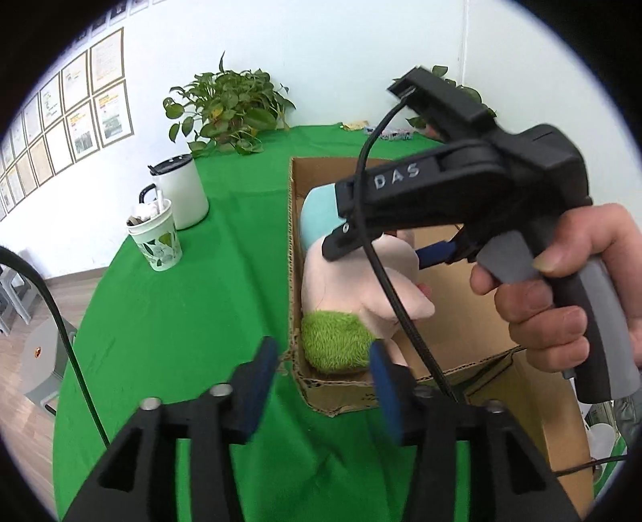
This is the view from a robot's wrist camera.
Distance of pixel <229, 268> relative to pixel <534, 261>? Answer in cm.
roughly 29.7 cm

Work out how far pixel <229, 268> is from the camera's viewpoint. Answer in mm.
roughly 290 mm

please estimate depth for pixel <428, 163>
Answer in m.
roughly 0.091 m

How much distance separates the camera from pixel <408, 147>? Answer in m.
roughly 0.741 m

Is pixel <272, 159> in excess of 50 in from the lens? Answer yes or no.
no

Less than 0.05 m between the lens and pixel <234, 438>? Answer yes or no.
no

